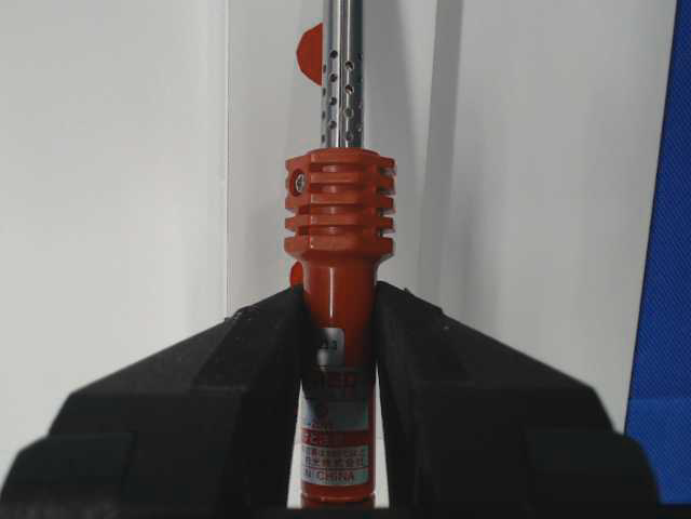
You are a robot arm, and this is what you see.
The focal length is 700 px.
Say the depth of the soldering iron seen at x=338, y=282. 0.145 m
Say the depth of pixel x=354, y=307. 0.145 m
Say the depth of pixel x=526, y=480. 0.069 m
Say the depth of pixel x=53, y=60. 0.199 m
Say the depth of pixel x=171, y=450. 0.071 m
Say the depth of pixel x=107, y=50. 0.201 m
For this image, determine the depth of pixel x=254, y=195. 0.201 m
